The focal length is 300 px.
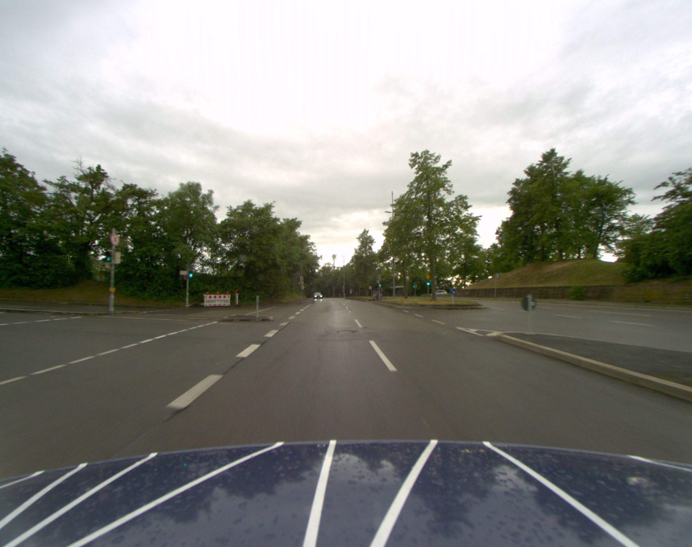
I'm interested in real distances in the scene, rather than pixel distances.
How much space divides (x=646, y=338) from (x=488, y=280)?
38.1 meters

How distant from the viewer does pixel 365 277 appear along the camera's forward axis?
164 feet

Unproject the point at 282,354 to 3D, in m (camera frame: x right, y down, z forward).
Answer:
(-1.63, 2.09, 7.47)

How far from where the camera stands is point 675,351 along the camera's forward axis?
269 inches

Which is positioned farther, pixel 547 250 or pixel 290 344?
pixel 547 250

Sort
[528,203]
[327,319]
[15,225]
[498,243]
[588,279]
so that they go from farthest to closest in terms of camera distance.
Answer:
[498,243], [528,203], [588,279], [15,225], [327,319]

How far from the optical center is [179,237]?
2514cm

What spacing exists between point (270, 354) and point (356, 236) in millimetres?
45987

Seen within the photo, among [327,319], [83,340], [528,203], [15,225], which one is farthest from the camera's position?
[528,203]

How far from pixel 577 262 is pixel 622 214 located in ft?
35.5

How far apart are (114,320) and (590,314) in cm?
2156

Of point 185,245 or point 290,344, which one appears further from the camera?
point 185,245

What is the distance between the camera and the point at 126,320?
41.7 feet

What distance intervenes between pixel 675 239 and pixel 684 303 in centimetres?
601

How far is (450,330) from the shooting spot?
10.3m

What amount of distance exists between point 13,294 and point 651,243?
44.7 m

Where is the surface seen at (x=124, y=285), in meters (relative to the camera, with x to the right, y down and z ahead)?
(-18.08, 1.04, 23.50)

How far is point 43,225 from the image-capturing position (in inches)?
773

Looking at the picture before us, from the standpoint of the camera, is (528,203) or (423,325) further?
(528,203)

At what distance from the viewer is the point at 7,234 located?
1993cm

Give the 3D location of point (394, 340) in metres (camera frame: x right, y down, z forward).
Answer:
(1.39, 1.97, 8.73)

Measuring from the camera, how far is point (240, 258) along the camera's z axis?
27888 mm

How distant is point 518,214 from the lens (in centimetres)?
4320
